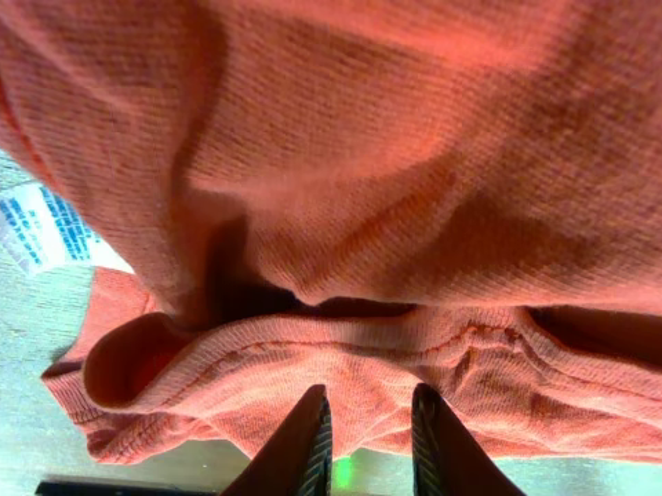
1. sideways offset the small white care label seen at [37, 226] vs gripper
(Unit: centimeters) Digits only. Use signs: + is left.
7.7
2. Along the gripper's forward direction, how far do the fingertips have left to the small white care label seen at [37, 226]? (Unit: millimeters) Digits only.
23
